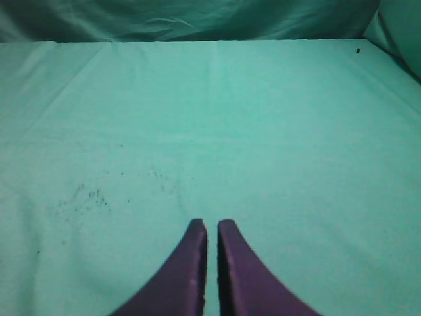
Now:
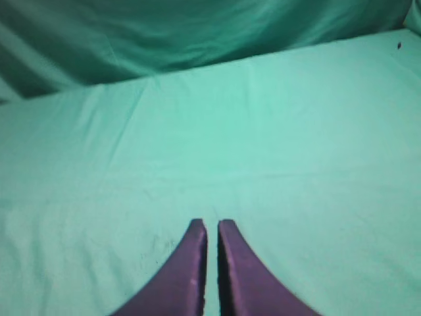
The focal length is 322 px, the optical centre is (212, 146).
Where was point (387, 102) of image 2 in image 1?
[342, 93]
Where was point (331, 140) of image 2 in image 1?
[284, 118]
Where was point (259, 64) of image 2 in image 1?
[224, 47]
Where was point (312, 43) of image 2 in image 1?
[277, 38]
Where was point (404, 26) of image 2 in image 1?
[363, 36]
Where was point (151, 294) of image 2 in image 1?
on the gripper
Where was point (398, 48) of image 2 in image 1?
[356, 53]
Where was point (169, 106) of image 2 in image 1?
[123, 69]
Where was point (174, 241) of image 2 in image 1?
[101, 192]
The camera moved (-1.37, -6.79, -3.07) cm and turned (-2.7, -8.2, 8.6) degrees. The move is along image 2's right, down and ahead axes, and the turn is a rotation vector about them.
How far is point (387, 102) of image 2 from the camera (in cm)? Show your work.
In image 1: (342, 93)
Lens distortion: small
With the camera's turn undone = (342, 93) rotated by (2.7, 8.2, -8.6) degrees = (389, 49)
Parallax in y = 49 - 102 = -53 px
Pixels from centre = 49 - 146 = -97 px
Depth = (focal length * move down - pixels from centre * move ahead) / parallax = (322 * (-6.79) - (-97) * (-3.07)) / (-53) = (-2186.38 - 297.79) / (-53) = -2484.17 / (-53) = 46.9 cm
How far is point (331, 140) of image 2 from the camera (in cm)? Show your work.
In image 1: (284, 118)
Lens distortion: small
With the camera's turn undone = (284, 118) rotated by (2.7, 8.2, -8.6) degrees = (328, 87)
Parallax in y = 87 - 140 = -53 px
Pixels from centre = 87 - 146 = -59 px
Depth = (focal length * move down - pixels from centre * move ahead) / parallax = (322 * (-6.79) - (-59) * (-3.07)) / (-53) = (-2186.38 - 181.13) / (-53) = -2367.51 / (-53) = 44.7 cm
